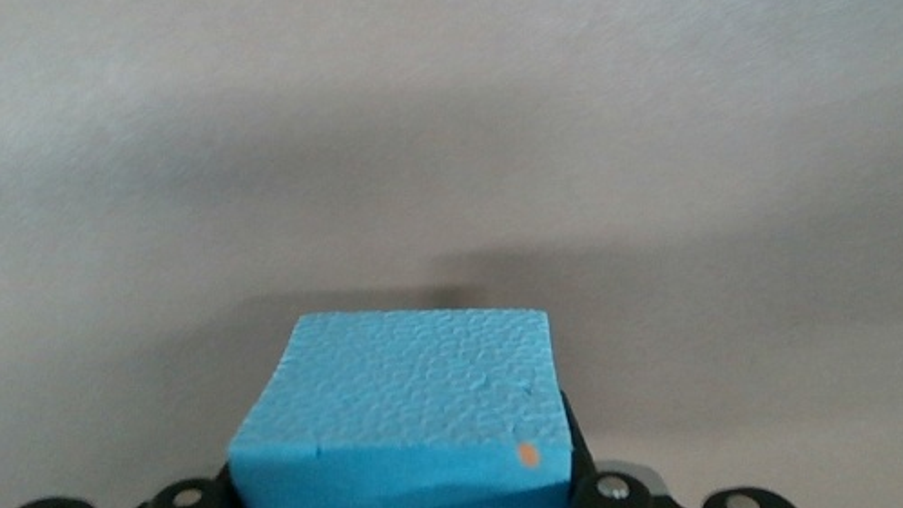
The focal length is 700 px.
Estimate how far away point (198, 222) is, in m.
0.214
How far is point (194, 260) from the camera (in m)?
0.216
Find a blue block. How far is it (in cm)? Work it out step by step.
Pixel: (399, 458)
Endpoints: (229, 452), (570, 452)
Apparent size = 570 − 229 = 341 px
Real size ≈ 5.8 cm
Distance from the camera = focal length × real size ÷ apparent size = 700 × 5.8 ÷ 341 = 11.9 cm
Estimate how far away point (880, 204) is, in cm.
20.7
